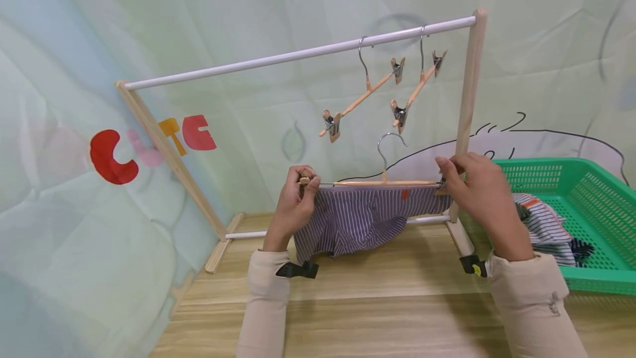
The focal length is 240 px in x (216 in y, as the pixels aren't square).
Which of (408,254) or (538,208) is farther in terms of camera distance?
(408,254)

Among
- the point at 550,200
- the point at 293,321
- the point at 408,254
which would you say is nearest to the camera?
the point at 293,321

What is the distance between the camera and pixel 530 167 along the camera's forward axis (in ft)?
1.959

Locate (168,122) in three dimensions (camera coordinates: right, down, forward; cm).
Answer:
(-35.6, -14.1, 54.4)

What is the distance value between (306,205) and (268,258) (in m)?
0.103

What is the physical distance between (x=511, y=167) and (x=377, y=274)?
0.444 m

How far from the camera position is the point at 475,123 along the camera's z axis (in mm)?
570

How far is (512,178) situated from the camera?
604mm

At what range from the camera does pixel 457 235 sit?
0.544m

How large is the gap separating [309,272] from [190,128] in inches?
18.38

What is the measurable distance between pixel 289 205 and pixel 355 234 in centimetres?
16.2

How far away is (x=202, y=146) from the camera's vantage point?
2.008ft

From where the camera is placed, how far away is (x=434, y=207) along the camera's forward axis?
0.459 m

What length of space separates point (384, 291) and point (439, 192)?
23.6cm

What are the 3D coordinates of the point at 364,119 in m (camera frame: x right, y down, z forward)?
(0.086, -0.156, 0.572)

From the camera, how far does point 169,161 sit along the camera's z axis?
510 mm

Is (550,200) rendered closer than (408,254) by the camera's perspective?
No

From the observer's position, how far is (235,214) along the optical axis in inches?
29.13

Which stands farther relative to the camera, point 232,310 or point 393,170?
point 393,170

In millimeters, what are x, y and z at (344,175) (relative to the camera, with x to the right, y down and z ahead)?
(46, -12, 653)

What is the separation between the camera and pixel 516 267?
0.291 m

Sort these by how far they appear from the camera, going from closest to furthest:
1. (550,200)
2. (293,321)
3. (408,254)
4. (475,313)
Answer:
(475,313)
(293,321)
(408,254)
(550,200)

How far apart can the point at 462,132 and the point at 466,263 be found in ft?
0.838
